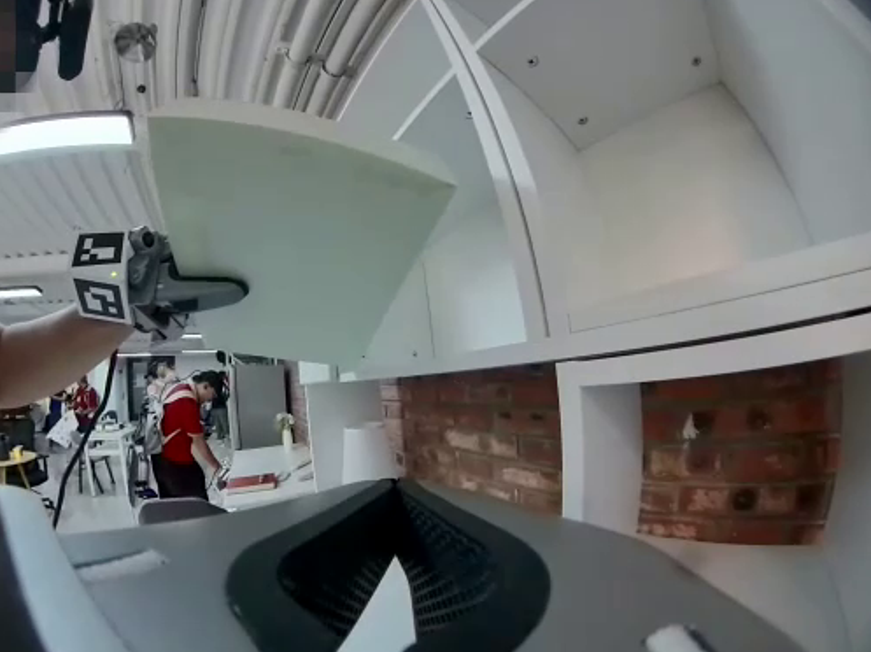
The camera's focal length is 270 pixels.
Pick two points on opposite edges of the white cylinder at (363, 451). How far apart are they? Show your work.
Physical size ≈ 12.0 cm
Edges: (344, 454), (389, 449)
Size in pixels = √((389 − 344)² + (454 − 449)²) = 45 px
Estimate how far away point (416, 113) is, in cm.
31.3
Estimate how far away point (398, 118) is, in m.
0.579
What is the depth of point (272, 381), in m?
2.617
